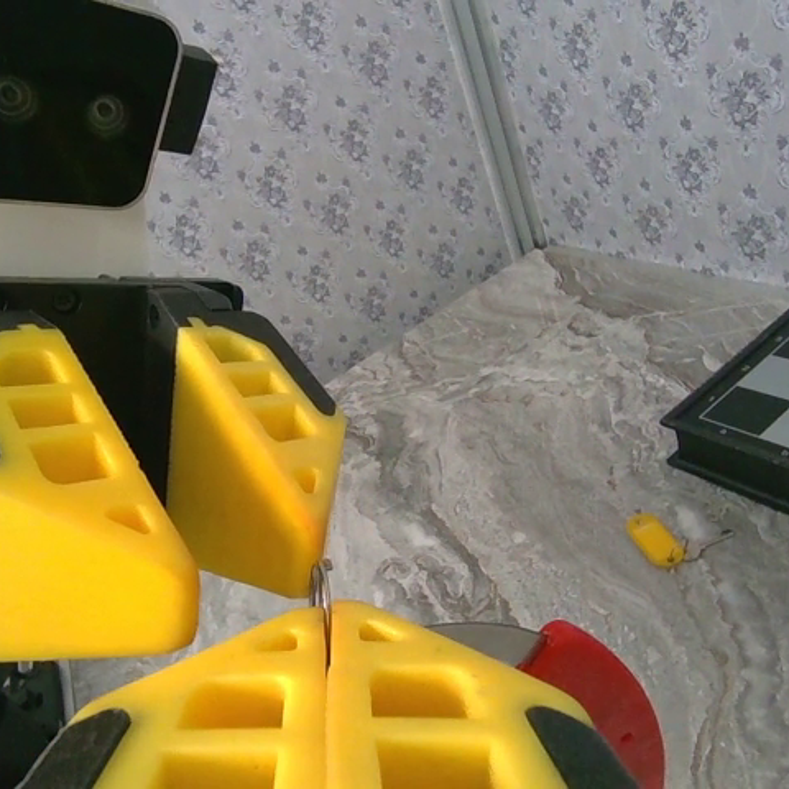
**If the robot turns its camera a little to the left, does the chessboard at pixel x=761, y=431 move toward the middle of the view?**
no

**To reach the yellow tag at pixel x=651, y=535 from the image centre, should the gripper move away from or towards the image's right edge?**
towards

